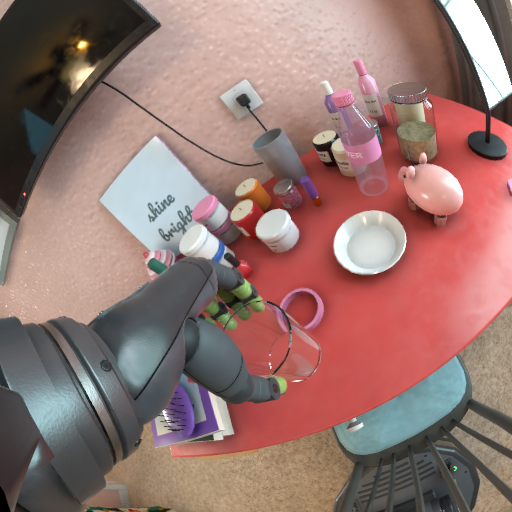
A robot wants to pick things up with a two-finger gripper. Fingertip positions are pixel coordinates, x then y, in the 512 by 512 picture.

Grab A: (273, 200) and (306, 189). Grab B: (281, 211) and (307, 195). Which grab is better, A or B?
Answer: A

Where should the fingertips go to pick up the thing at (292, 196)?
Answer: [[276, 203], [301, 187]]

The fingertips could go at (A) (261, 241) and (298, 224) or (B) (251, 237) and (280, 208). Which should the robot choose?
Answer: A

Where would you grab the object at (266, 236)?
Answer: [[261, 247], [297, 218]]

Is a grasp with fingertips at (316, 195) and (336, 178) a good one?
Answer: No

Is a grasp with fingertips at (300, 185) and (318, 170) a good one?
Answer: No

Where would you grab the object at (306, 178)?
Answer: [[301, 195], [319, 185]]

